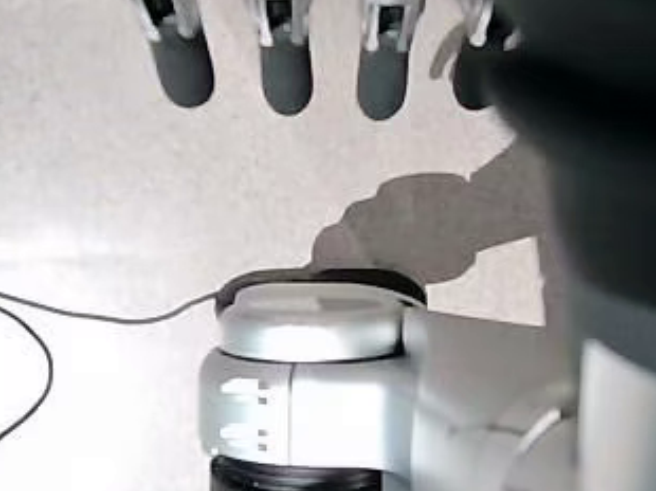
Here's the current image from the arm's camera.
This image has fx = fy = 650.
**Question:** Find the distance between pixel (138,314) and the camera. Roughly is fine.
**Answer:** 605 mm

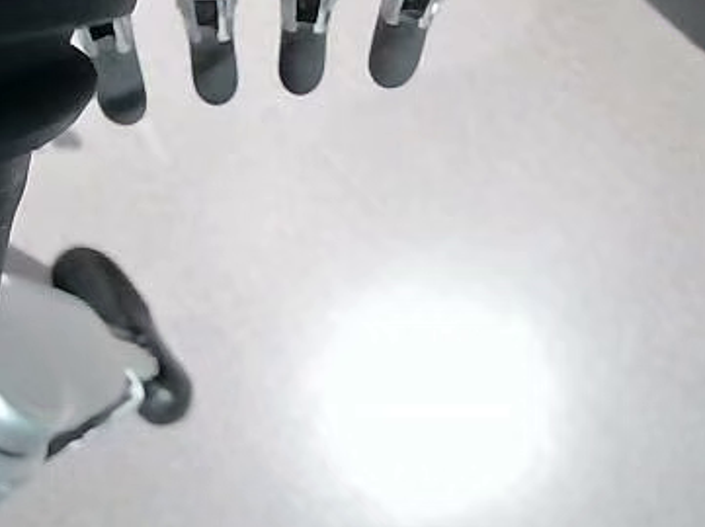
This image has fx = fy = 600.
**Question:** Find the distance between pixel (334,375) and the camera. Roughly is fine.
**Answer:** 635 mm

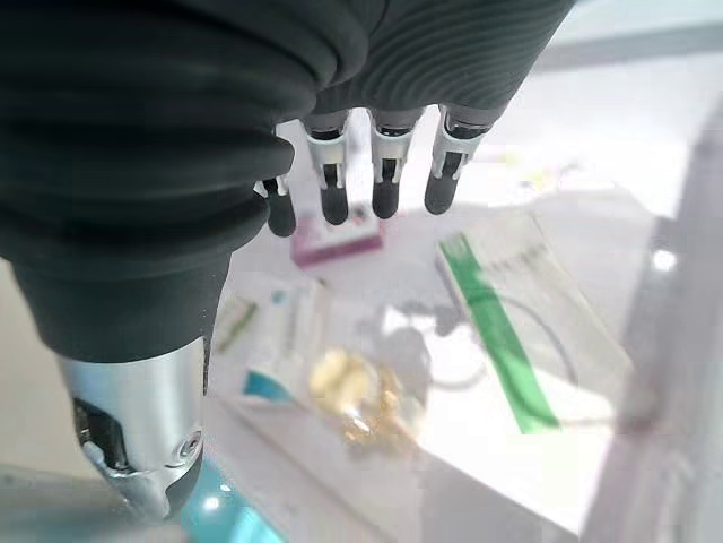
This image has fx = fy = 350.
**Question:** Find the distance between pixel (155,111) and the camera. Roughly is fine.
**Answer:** 48 mm

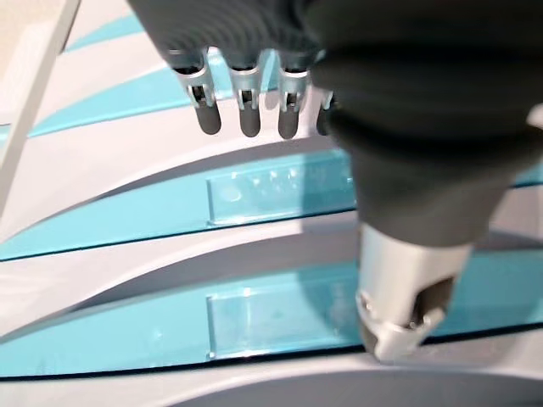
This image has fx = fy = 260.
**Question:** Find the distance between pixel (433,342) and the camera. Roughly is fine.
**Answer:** 149 mm

